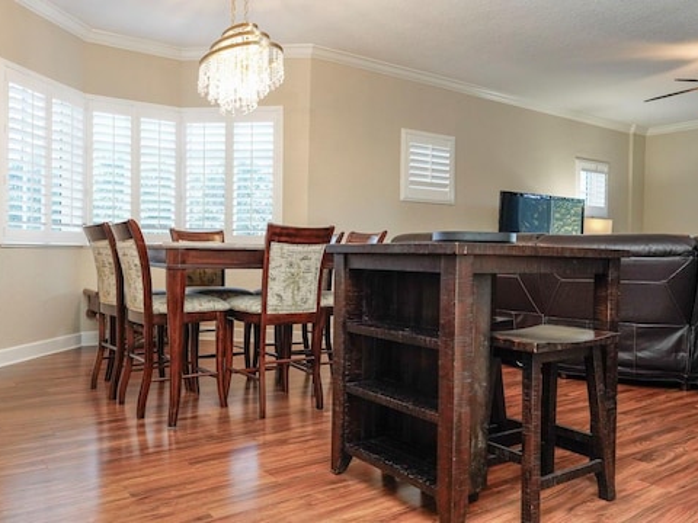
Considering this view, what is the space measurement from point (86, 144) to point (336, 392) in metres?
3.93

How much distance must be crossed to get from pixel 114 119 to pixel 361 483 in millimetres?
4237

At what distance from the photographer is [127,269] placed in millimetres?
3045

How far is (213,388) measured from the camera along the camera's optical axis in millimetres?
3510

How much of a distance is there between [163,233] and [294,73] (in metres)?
1.91

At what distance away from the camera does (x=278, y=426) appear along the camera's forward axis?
2735 mm

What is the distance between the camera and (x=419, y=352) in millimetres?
2005

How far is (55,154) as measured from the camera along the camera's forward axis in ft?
15.3

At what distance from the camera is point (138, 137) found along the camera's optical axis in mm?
5221

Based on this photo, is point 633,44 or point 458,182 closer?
point 633,44

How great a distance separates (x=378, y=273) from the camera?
6.98 ft

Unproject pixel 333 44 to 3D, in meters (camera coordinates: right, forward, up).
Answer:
(-0.14, 5.22, 1.97)

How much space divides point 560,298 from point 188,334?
7.80ft

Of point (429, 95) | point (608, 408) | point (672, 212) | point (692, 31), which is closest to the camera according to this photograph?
point (608, 408)

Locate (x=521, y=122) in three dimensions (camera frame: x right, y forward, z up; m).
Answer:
(2.14, 7.10, 1.73)

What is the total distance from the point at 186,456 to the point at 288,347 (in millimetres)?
1255

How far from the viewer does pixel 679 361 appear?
11.3 ft

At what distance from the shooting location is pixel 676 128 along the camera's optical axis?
8.18m

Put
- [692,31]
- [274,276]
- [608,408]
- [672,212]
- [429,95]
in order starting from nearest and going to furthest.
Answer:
1. [608,408]
2. [274,276]
3. [692,31]
4. [429,95]
5. [672,212]

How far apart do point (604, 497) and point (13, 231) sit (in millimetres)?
4193

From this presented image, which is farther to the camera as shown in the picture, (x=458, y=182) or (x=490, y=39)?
(x=458, y=182)

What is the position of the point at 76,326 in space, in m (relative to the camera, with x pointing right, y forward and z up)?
(-2.34, 4.98, -0.56)
